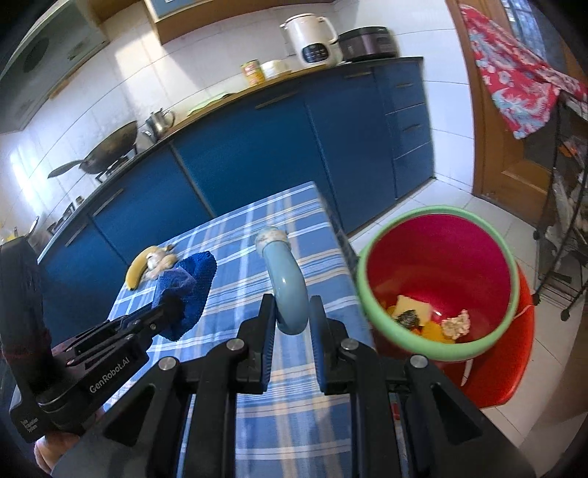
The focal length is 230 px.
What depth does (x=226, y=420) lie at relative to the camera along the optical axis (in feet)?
0.145

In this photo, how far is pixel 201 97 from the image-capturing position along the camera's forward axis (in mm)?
921

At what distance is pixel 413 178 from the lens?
1.114 m

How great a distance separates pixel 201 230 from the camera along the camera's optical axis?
1.693 ft

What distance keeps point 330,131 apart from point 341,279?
703 millimetres

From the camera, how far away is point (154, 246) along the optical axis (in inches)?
20.02

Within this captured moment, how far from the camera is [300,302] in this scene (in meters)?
0.114

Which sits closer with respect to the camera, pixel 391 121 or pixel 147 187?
pixel 147 187

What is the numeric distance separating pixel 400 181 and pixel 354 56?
29.34 inches

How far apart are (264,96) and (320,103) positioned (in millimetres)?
216

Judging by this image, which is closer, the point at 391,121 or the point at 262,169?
the point at 262,169

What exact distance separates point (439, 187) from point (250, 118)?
1.143 meters

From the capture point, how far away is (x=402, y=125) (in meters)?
0.911

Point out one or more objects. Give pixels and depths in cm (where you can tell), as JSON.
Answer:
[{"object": "counter", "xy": [323, 264], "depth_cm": 29.9}, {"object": "bin", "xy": [437, 283], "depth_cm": 39.1}, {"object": "wire rack", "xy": [562, 228]}]

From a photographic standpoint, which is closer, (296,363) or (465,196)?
(296,363)

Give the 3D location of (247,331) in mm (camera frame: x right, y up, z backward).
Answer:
(-19, -38, -90)

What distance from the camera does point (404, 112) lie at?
880 mm

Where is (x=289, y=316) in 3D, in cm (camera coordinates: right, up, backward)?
(-0.1, -3.7, -11.3)
